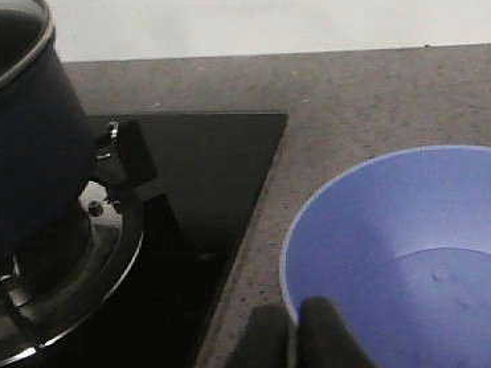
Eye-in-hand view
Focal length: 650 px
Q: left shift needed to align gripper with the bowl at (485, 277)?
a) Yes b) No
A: b)
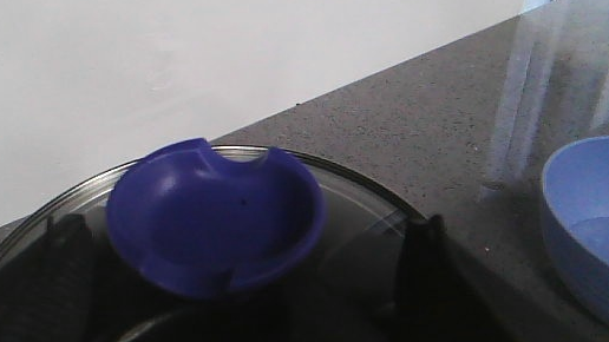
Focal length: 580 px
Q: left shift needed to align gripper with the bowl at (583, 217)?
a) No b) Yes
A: a)
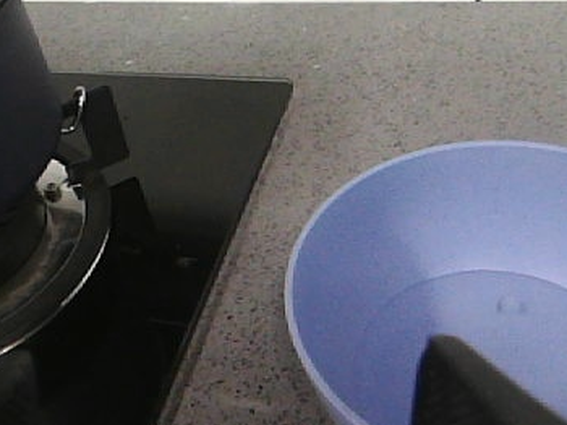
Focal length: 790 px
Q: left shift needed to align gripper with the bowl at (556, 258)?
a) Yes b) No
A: b)
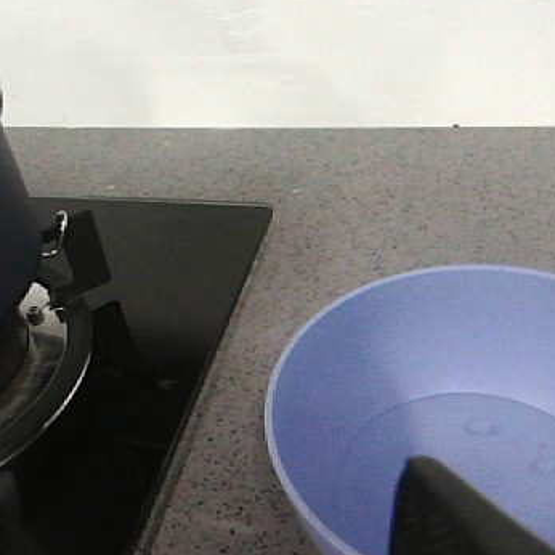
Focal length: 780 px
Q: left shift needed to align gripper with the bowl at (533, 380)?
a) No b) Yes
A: a)
